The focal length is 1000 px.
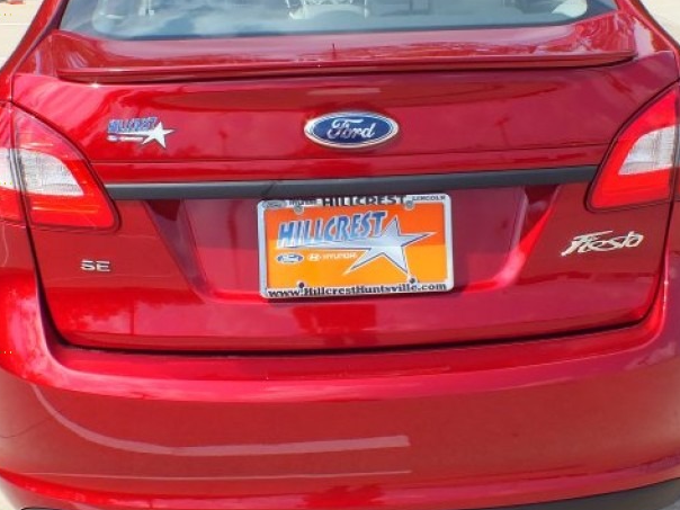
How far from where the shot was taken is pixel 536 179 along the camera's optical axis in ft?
6.16

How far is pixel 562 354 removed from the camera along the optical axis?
6.25 feet

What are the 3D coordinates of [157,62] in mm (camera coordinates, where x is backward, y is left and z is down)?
(-1942, 357, -376)

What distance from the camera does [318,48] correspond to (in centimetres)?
197

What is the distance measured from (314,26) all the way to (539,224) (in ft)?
2.20

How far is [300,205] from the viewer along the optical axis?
73.6 inches

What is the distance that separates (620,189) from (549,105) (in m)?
0.22

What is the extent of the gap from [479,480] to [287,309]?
0.49 m

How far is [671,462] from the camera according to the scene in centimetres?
201

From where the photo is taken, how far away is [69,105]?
75.4 inches

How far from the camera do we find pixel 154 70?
1.90m

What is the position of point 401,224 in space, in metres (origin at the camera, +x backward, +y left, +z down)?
(-1.88, -0.12, -0.06)

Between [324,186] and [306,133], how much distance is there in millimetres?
103

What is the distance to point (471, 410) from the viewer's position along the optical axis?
1.87 m

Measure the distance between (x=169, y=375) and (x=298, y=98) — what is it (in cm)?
57

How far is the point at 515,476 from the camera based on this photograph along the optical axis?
1.92 meters

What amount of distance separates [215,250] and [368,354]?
0.35 m

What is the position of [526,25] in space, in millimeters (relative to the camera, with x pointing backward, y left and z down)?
(-2152, -406, -500)
